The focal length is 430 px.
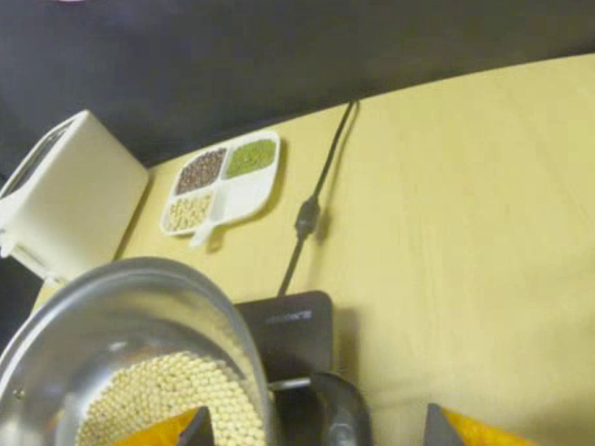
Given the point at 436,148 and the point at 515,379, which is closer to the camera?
the point at 515,379

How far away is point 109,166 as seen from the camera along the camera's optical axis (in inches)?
21.61

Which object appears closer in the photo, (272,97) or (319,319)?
(319,319)

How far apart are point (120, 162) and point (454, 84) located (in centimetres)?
47.3

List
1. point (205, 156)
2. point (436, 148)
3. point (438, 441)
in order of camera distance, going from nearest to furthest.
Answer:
point (438, 441) → point (436, 148) → point (205, 156)

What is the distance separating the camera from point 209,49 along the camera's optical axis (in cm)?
47.5

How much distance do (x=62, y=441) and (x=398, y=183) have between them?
16.38 inches

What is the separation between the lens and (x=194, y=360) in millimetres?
277

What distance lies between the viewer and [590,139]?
332mm

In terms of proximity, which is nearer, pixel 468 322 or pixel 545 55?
pixel 468 322

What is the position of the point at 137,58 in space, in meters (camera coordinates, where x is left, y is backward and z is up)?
(0.209, -0.483, 0.245)

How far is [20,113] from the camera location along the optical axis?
0.547 metres

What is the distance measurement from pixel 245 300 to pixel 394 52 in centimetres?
37.0

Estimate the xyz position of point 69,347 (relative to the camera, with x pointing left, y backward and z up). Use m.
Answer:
(0.185, -0.290, -0.110)

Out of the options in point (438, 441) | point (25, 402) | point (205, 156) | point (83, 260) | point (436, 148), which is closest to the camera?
point (438, 441)

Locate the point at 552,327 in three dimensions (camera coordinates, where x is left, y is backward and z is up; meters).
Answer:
(-0.180, -0.249, -0.082)

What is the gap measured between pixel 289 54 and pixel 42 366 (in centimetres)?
46.4

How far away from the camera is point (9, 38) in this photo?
1.404 ft

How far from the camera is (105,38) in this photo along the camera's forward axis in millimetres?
451

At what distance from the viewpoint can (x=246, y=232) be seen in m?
0.455

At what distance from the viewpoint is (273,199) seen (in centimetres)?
47.2

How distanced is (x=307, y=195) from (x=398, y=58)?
0.752 ft

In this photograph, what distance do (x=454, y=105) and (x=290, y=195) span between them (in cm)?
22.7
